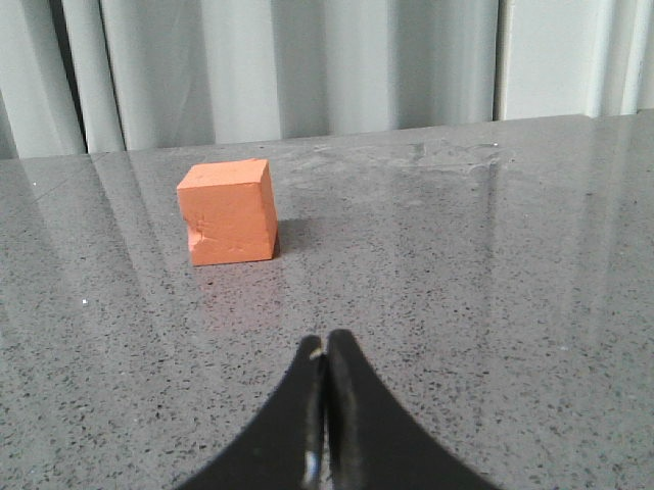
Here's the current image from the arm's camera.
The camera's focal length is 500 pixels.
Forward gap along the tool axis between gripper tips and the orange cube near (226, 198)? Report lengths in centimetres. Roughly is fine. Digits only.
24
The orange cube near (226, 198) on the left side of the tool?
Yes
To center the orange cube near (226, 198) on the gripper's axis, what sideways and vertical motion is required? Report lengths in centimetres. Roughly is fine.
7 to the left, 3 down
